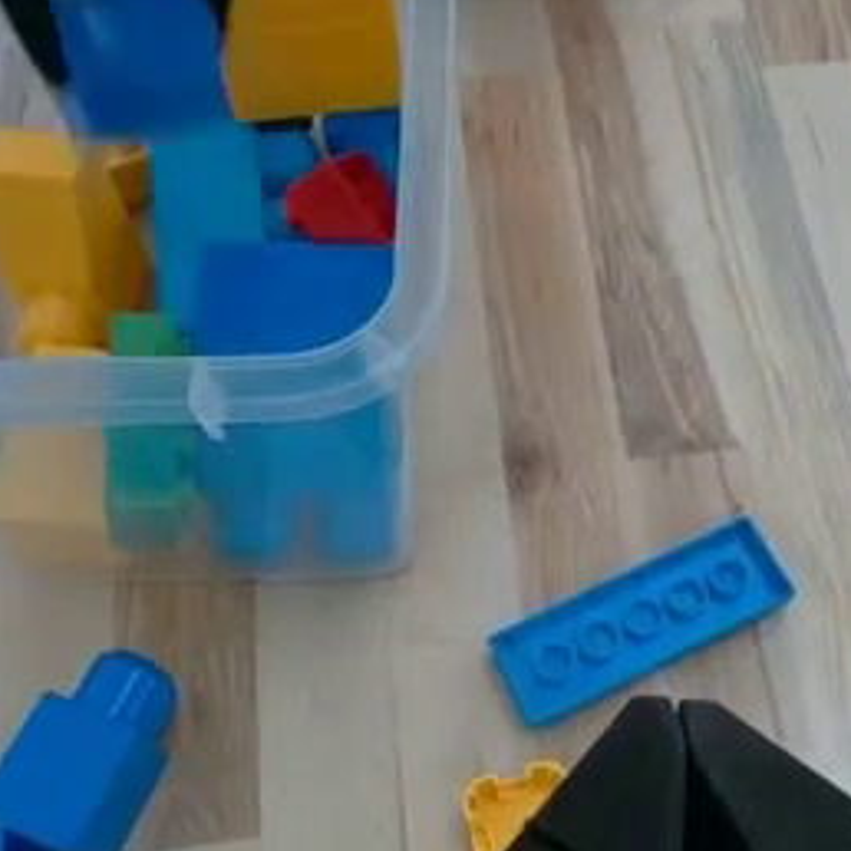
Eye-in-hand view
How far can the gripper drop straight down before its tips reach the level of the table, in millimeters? Around 227 mm
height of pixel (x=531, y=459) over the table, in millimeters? Around 0 mm
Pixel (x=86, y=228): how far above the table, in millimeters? Around 53 mm
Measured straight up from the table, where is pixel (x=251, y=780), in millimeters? Around 0 mm
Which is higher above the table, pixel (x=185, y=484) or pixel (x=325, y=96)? Pixel (x=185, y=484)
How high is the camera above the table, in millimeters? Around 334 mm
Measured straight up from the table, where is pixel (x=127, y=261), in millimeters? Around 28 mm
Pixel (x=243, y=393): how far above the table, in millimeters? Around 146 mm
